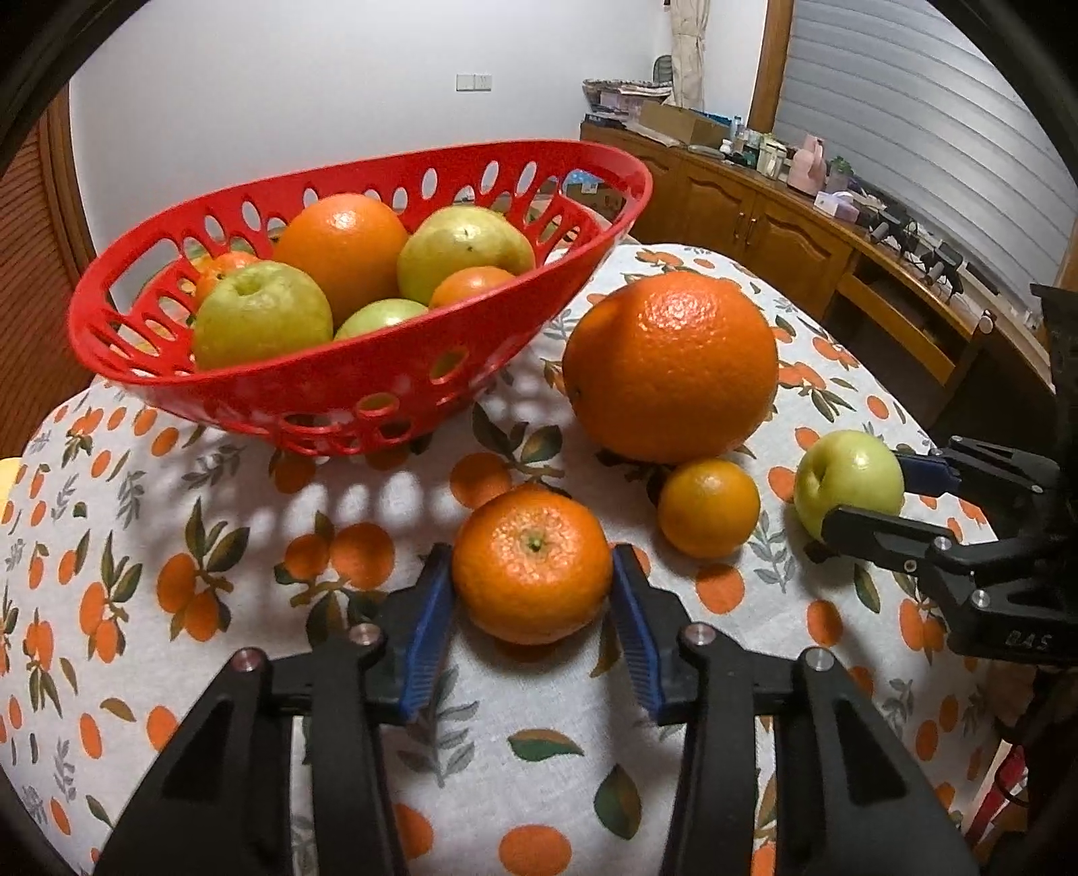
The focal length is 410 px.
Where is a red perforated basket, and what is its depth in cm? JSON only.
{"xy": [364, 378], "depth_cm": 8.3}
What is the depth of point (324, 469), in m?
0.157
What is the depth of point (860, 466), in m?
0.118
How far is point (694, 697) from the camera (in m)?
0.063
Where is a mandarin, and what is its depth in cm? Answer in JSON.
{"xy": [533, 567], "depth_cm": 10.0}
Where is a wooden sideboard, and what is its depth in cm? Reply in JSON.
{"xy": [775, 230], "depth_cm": 102.2}
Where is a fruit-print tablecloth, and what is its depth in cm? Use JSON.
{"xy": [203, 540], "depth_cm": 12.7}
